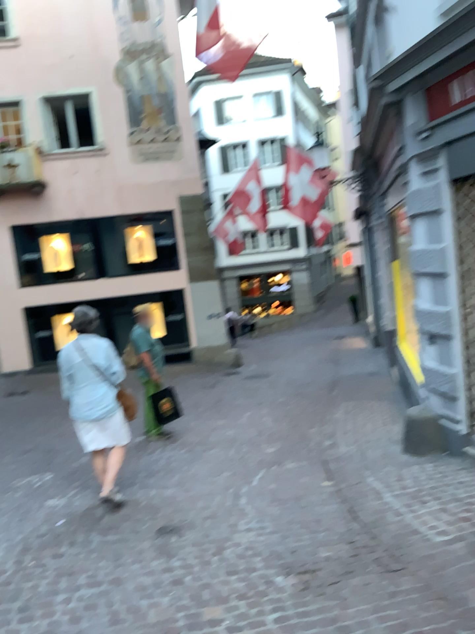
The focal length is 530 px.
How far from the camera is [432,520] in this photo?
3.41 m

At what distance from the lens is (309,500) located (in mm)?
3836

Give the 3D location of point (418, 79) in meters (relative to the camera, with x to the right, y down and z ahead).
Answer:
(1.41, -1.79, 4.09)

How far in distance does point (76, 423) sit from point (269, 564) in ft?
6.64

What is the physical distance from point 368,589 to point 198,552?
109 centimetres

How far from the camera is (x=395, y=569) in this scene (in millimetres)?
2820

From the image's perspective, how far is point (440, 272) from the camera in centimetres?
459

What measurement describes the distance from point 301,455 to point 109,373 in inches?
71.5

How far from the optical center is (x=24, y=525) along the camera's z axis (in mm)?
4230

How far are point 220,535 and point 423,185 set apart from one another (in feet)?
10.6

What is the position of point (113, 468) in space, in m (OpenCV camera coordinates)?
(-1.00, 1.28, 4.29)

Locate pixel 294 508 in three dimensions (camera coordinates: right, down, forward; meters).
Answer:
(0.41, 1.40, 3.74)

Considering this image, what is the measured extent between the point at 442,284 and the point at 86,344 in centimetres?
306

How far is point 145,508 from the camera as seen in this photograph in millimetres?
4113

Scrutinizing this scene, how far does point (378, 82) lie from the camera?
4508 millimetres

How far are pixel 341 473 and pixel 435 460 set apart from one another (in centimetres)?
75

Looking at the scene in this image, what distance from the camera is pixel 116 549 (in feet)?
11.3

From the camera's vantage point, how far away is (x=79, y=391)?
4.20 meters
